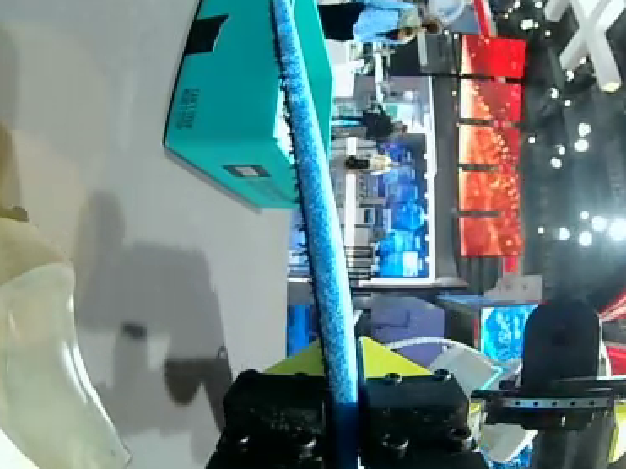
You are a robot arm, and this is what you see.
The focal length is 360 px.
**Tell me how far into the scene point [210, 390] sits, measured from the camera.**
The depth is 49.3 centimetres.

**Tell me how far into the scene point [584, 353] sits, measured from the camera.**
The depth is 20.1 centimetres.

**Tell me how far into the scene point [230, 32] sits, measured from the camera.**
The depth is 38.7 centimetres.

